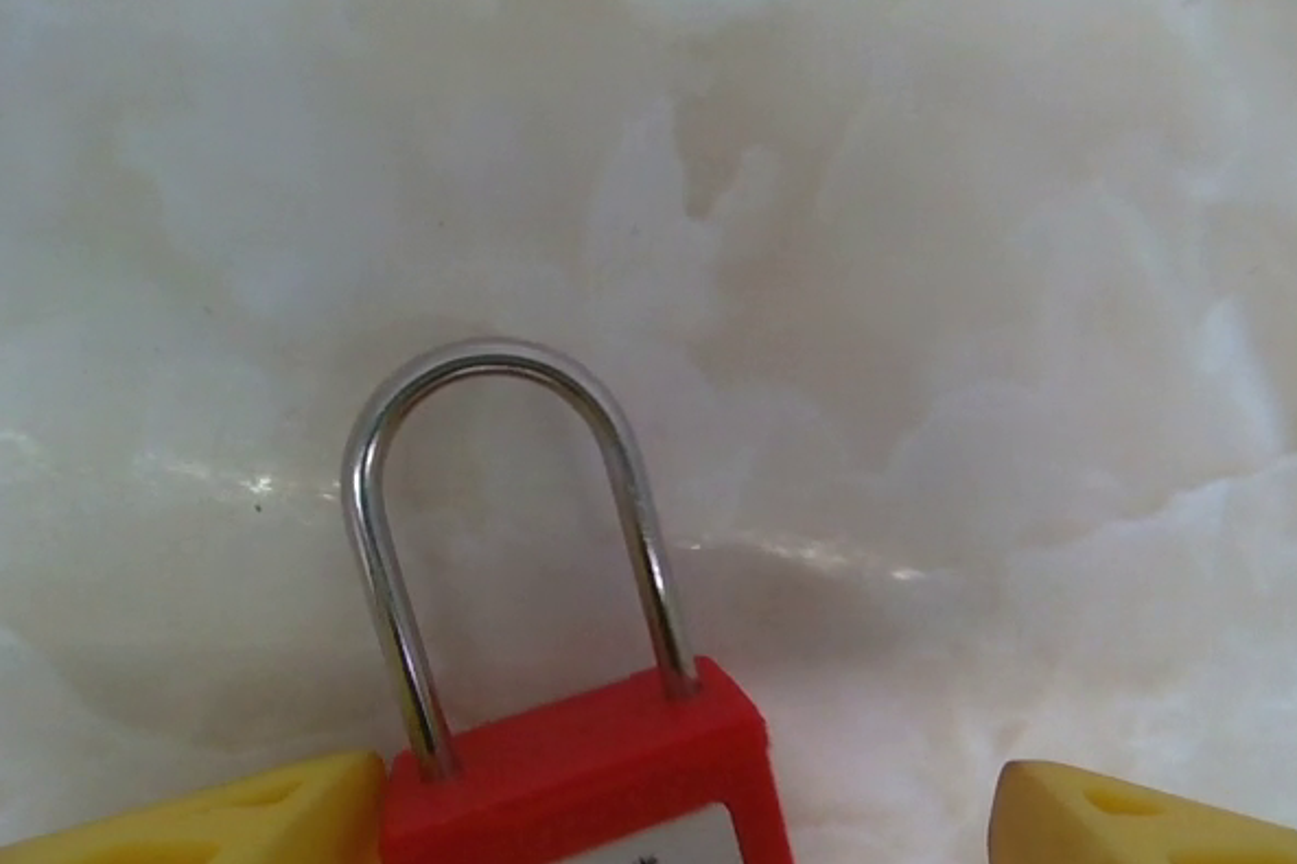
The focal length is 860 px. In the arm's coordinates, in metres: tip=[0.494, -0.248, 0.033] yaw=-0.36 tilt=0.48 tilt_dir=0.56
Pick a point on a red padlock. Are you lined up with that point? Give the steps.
Red padlock: at (582, 827)
Going straight down, the gripper lands at: (692, 800)
Gap right in the picture ≈ -0.012 m
Gap up in the picture ≈ 0.002 m
Picture right, in the arm's axes = (cos(yaw), sin(yaw)) = (cos(-0.36), sin(-0.36)) = (0.936, -0.352)
Picture up, in the arm's axes = (-sin(yaw), cos(yaw)) = (0.352, 0.936)
Move = gap right × picture right + gap up × picture up = -0.012 × (0.936, -0.352) + 0.002 × (0.352, 0.936) = (-0.011, 0.006) m
Target = tip + move = (0.494, -0.248) + (-0.011, 0.006) = (0.483, -0.242) m
Distance to move = √((-0.011)² + 0.006²) = 0.013 m
Lined up (within 0.02 m)? 0.013 < 0.02, so yes
